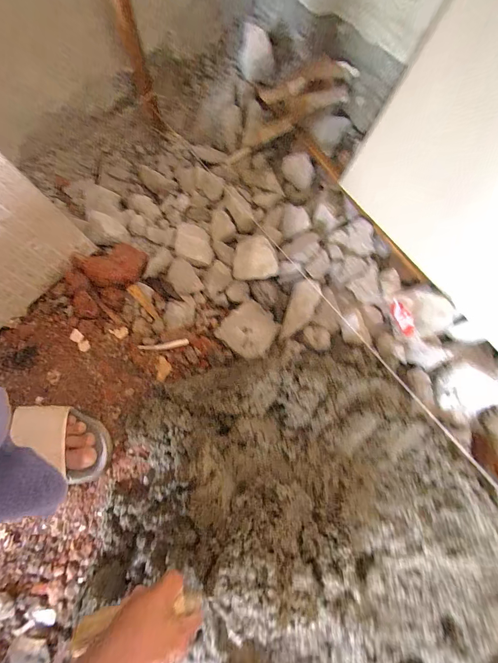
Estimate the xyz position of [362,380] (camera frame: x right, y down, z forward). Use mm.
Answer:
(173, 74, 459)

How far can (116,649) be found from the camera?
0.274m

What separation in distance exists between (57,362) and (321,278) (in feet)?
1.581

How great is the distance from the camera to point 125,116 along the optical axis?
0.638 m

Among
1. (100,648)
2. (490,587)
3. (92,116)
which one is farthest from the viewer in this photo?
(92,116)

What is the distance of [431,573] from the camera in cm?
41.8

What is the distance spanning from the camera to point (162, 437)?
0.450m

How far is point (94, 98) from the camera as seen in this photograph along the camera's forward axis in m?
0.588

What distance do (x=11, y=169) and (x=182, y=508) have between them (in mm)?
536

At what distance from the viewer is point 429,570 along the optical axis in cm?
41.9

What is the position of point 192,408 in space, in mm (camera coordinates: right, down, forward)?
(-84, 115, 450)

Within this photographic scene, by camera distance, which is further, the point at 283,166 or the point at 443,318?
the point at 283,166

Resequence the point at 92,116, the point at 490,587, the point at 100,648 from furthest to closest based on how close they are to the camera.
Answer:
the point at 92,116 → the point at 490,587 → the point at 100,648

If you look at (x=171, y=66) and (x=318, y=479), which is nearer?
(x=318, y=479)

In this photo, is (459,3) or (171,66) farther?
(171,66)

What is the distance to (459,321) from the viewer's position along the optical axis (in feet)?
1.709

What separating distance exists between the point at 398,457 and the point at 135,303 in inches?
19.57

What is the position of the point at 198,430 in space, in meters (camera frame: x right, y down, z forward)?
(-0.073, 0.143, 0.432)

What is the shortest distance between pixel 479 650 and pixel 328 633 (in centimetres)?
18.5

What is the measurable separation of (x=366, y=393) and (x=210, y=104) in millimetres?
666

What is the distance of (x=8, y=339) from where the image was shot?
512 millimetres

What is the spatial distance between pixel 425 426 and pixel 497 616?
242mm

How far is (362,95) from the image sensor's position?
565 mm
